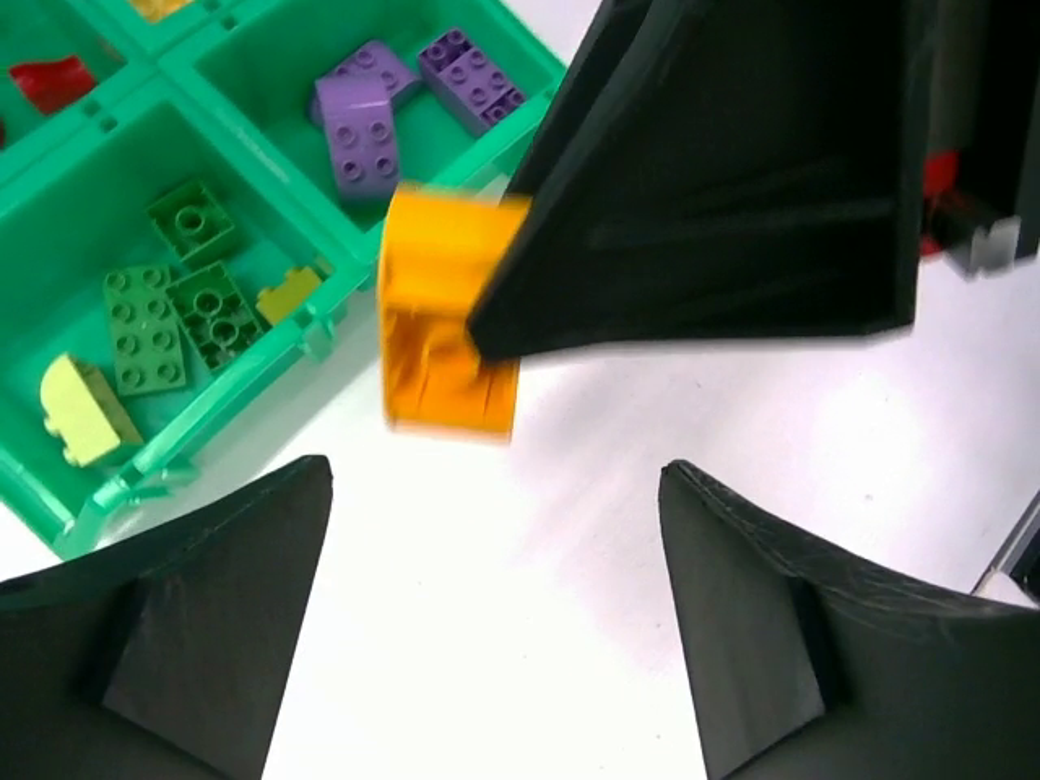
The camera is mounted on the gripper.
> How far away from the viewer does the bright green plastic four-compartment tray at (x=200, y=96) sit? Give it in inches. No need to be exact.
Around 10 in.
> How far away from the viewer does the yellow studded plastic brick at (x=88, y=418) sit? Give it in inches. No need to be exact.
Around 11 in.
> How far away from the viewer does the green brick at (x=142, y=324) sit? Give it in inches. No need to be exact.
Around 12 in.
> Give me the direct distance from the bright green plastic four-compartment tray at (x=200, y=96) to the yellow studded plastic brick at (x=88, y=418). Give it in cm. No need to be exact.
Just about 15 cm.
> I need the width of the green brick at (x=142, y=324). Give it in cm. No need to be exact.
Around 3 cm across.
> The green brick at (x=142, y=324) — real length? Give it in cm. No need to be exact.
6 cm end to end.
